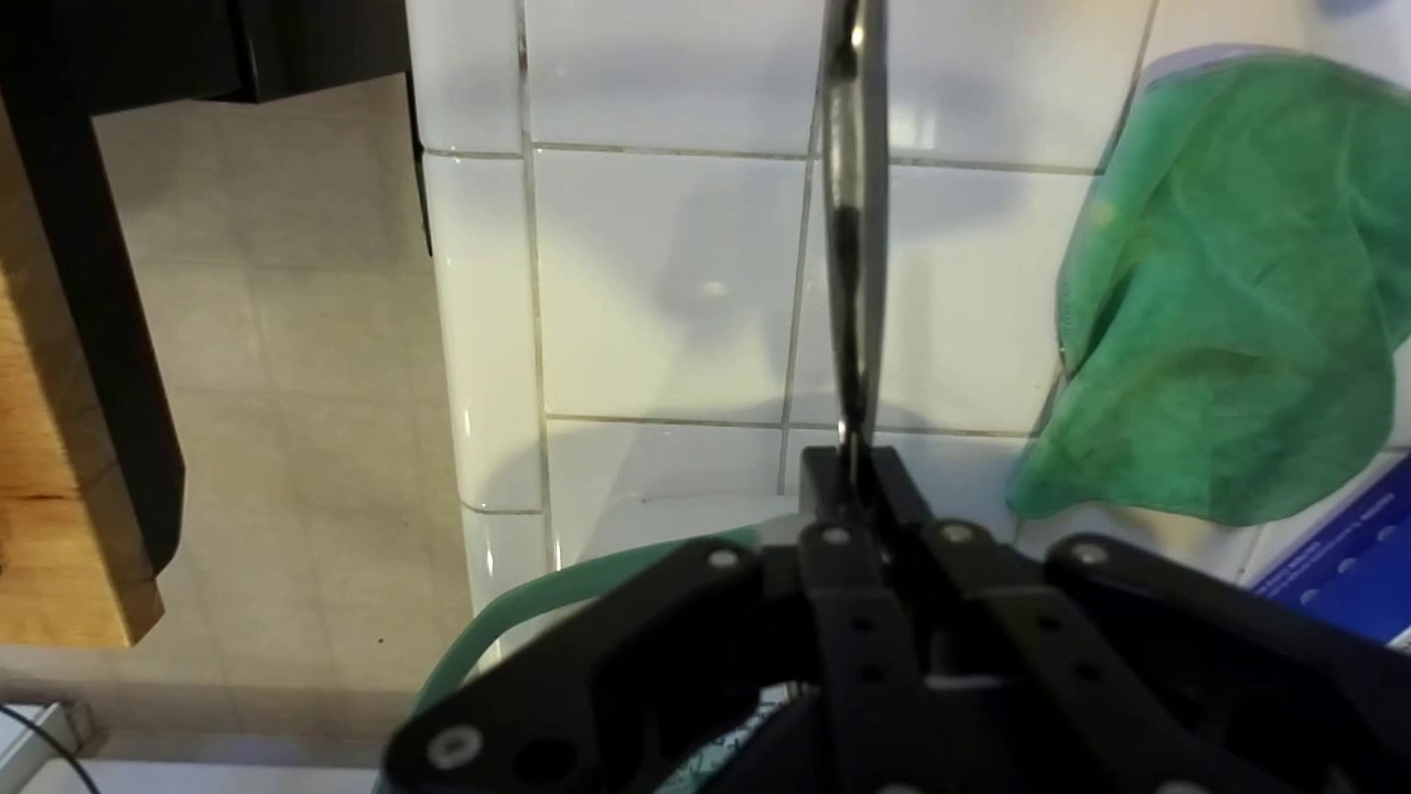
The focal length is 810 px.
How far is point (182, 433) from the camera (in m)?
1.446
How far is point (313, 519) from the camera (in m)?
1.526
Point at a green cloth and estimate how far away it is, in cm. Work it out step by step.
Location: (1235, 310)
Endpoints: (1187, 515), (1295, 52)
Size in the image = sqrt((1295 - 1187)**2 + (515 - 52)**2) = 475 px
Actual size ~ 18.2 cm
Depth = focal length * actual size / size in the image = 810 * 18.2 / 475 = 31.0 cm
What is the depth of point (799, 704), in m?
0.094
